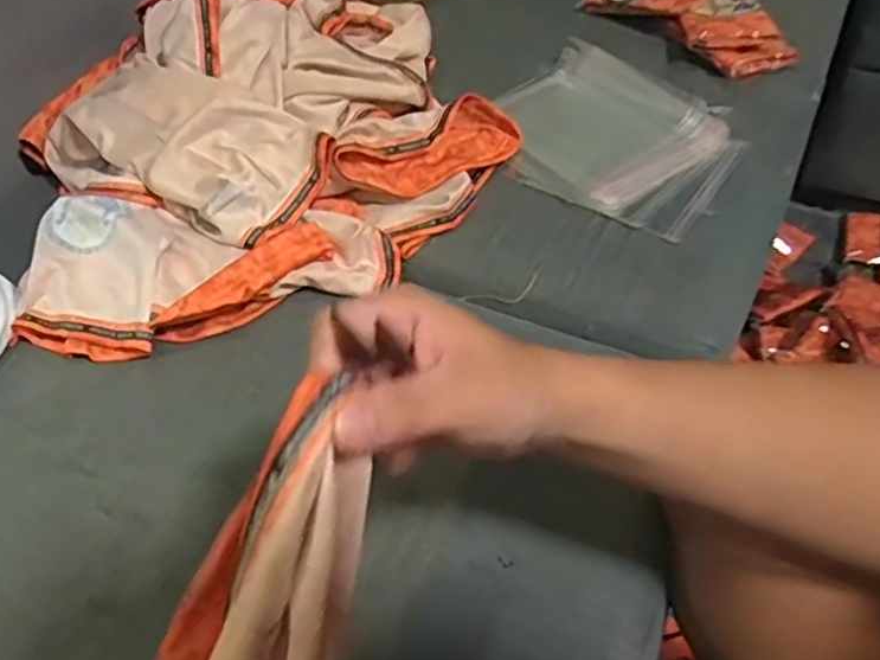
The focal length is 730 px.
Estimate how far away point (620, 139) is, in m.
0.70
